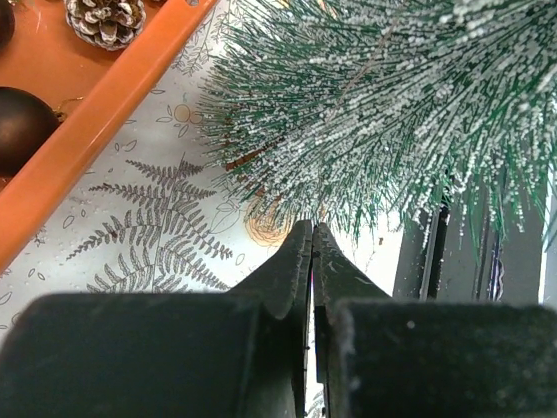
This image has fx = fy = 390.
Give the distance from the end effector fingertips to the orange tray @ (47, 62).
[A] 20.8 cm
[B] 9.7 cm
[A]
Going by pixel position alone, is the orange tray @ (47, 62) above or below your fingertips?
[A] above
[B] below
[A]
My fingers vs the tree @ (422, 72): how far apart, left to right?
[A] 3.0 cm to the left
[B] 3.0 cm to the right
[B]
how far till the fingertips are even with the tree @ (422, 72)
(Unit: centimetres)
0.8 cm.
